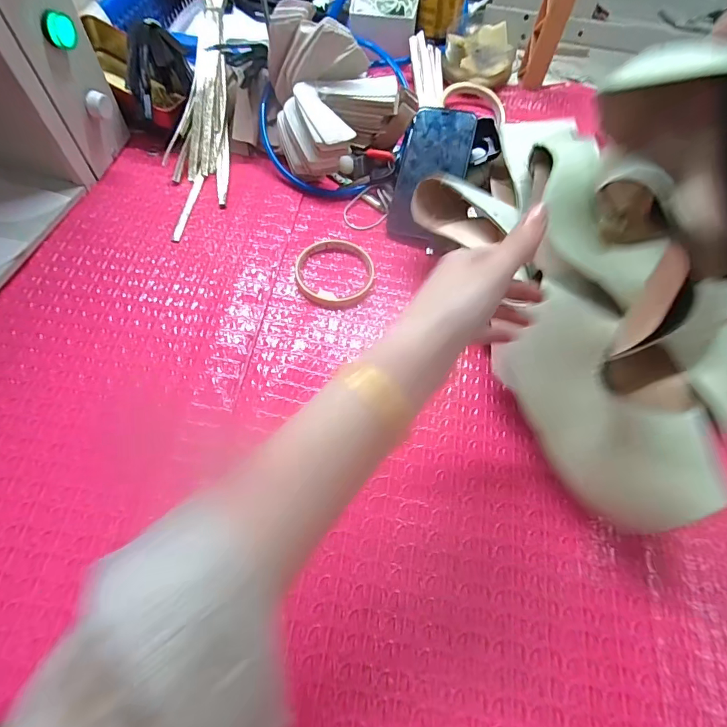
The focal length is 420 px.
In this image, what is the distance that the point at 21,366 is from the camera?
381 millimetres

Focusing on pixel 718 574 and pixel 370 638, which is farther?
pixel 718 574

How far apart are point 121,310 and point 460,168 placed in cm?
39.9

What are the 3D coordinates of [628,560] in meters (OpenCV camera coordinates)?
(0.213, 0.158, 0.335)

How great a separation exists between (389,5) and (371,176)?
0.358 m

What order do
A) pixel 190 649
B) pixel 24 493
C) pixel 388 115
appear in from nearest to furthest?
pixel 190 649
pixel 24 493
pixel 388 115

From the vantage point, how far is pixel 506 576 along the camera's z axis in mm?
327

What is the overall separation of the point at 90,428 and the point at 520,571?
377mm

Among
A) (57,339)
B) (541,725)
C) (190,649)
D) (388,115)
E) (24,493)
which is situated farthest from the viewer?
(388,115)

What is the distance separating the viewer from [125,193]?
19.68 inches

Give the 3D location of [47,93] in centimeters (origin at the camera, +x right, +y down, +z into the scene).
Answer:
(-31.0, -26.5, 41.0)

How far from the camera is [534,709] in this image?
288 millimetres

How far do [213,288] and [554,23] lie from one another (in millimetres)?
523

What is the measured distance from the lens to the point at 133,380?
0.385m

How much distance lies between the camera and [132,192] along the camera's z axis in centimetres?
50.1

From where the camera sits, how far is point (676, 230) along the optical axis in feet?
0.767

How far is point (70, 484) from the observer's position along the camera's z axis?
338 mm

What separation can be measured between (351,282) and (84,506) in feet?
1.035

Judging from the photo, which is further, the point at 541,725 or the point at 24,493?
the point at 24,493

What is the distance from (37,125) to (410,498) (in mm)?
513

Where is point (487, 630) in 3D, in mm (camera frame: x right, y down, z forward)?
(91, 197, 308)

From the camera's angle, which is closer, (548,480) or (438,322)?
(438,322)

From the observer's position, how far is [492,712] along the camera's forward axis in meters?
0.286
